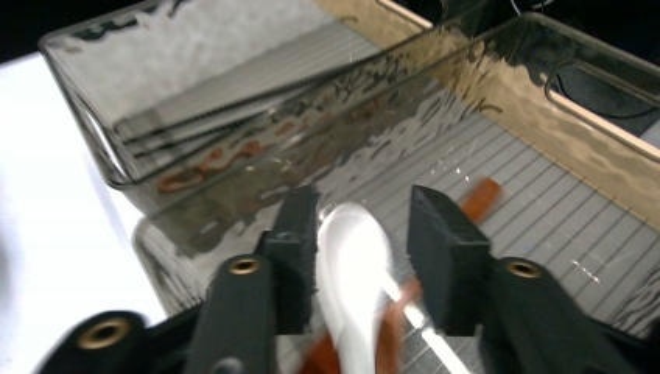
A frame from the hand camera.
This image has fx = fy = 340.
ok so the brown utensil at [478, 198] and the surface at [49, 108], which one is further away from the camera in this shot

The surface at [49, 108]

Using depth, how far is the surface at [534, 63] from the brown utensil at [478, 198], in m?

Approximately 0.101 meters

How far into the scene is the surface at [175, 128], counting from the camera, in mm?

Approximately 274 millimeters

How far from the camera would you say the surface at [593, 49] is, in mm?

Approximately 197 millimeters

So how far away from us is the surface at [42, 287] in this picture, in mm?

Approximately 204 millimeters

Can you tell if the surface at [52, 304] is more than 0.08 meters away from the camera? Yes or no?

Yes

